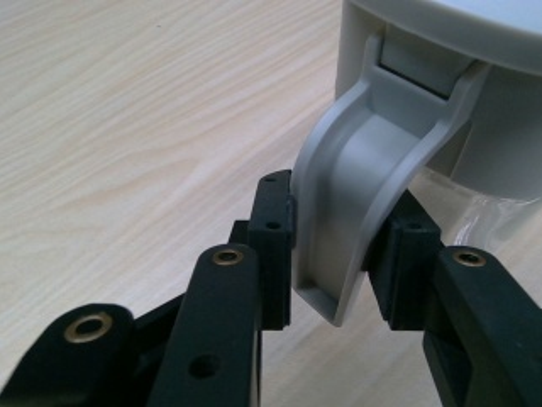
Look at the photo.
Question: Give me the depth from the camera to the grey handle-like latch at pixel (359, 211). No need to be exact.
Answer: ~3 inches

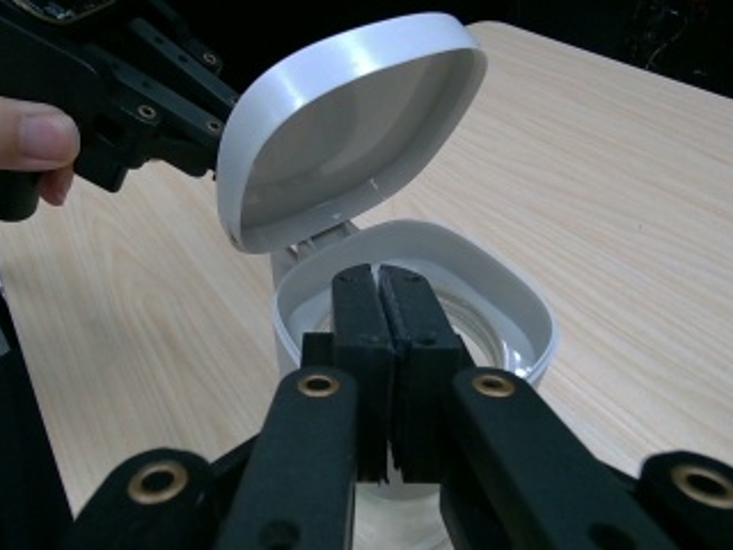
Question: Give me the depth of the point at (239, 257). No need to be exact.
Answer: ~12 inches

